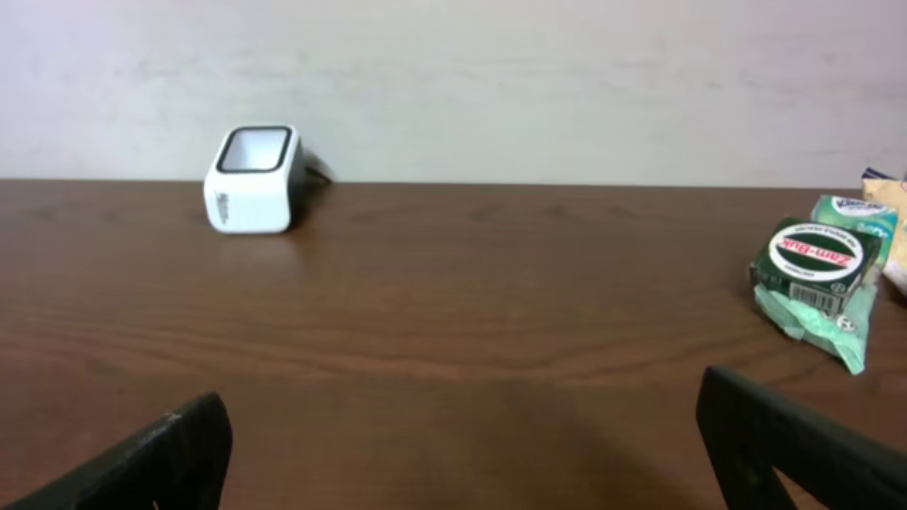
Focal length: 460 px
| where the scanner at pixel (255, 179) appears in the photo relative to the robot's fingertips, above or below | Above. |
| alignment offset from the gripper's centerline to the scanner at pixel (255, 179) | 201 millimetres left; 55 millimetres down. |
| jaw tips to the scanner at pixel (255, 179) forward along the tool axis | 386 millimetres. |
